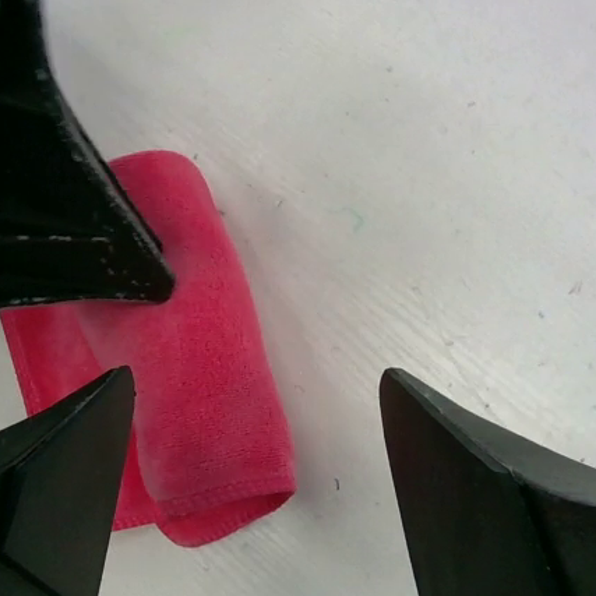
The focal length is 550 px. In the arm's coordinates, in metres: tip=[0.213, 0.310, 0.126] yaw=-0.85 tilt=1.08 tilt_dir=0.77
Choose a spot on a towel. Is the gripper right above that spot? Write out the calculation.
Towel: at (211, 447)
Where the gripper would land: (273, 394)
Error right in the image ≈ -0.021 m
Error up in the image ≈ -0.019 m
Image right, in the arm's axes = (cos(yaw), sin(yaw)) = (cos(-0.85), sin(-0.85)) = (0.660, -0.751)
Image up, in the arm's axes = (-sin(yaw), cos(yaw)) = (0.751, 0.660)
Move = error right × image right + error up × image up = -0.021 × (0.660, -0.751) + (-0.019) × (0.751, 0.660) = (-0.028, 0.003) m
Goal = tip + move = (0.213, 0.310) + (-0.028, 0.003) = (0.185, 0.313) m
Length of the move = √((-0.028)² + 0.003²) = 0.028 m
Lined up (within 0.02 m)? 0.028 ≥ 0.02, so no
